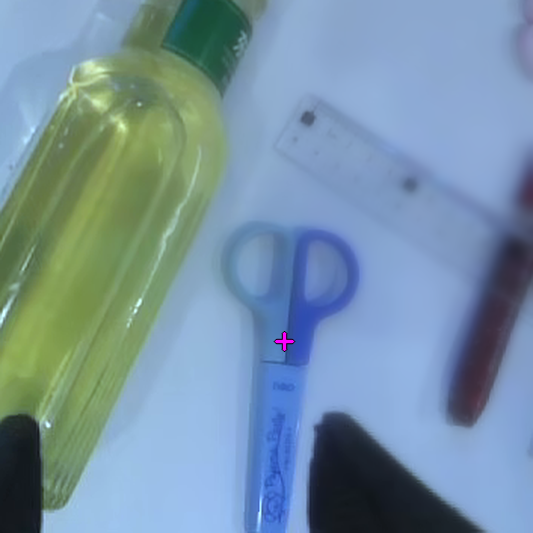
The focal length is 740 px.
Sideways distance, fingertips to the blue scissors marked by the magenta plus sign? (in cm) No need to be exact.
right by 4 cm
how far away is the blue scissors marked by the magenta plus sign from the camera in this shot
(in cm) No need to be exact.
29 cm
